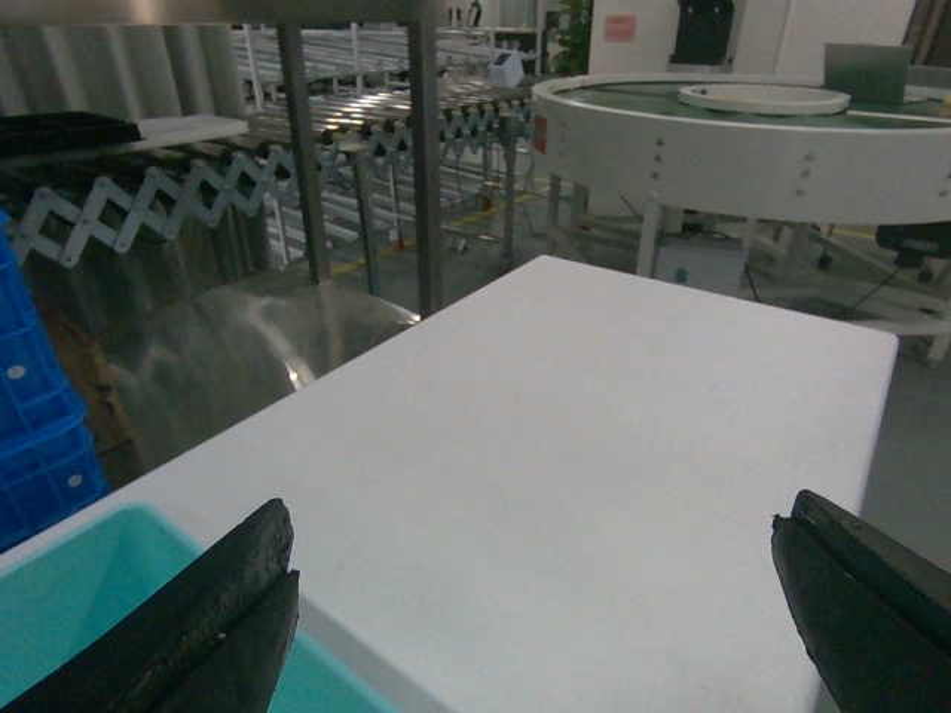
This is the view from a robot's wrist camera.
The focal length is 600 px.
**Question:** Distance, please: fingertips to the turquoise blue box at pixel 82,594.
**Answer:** Something like 323 mm.

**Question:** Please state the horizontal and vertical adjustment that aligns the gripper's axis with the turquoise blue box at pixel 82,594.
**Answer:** Go 222 mm left and 190 mm down.

